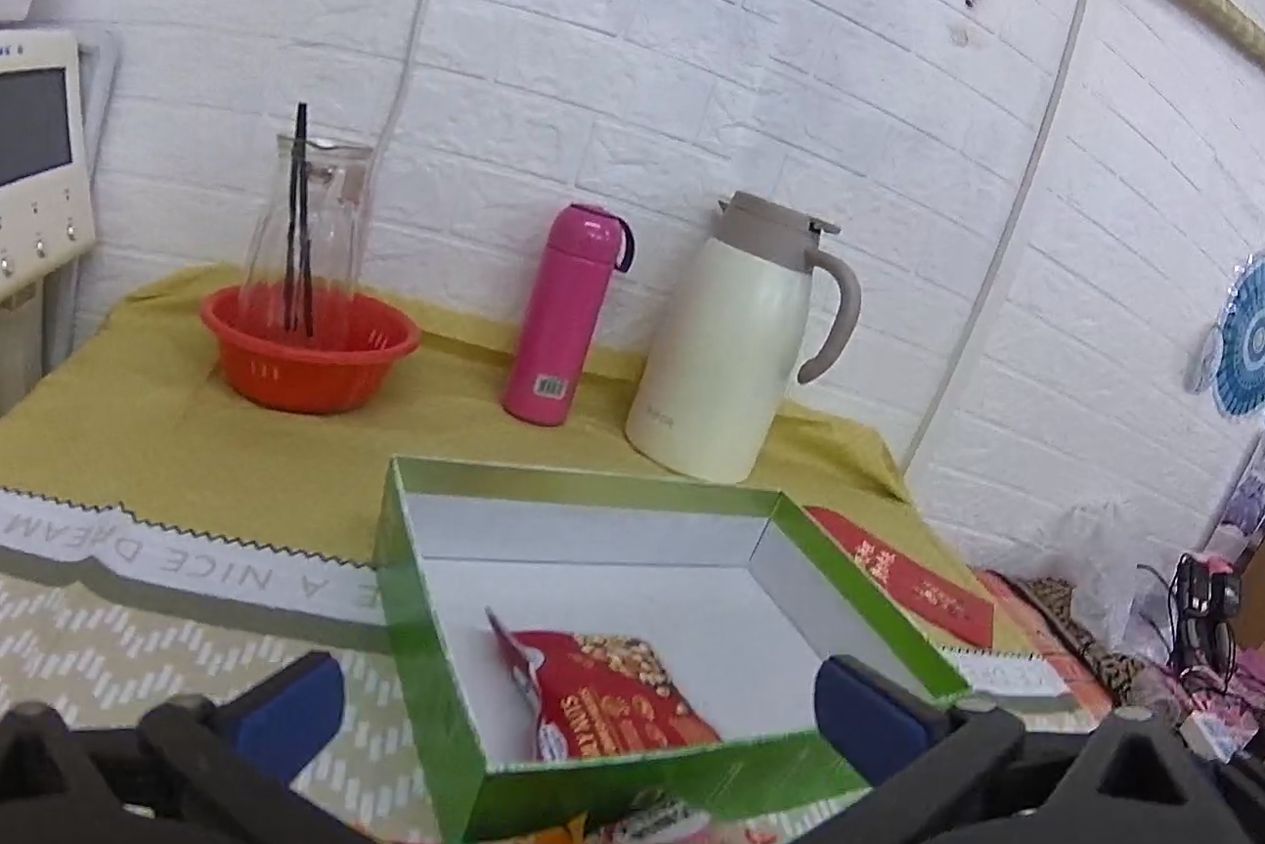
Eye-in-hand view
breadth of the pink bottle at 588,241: 6.1cm.
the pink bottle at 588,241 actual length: 20.1cm.
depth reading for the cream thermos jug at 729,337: 62.1cm.
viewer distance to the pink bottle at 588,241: 60.1cm.
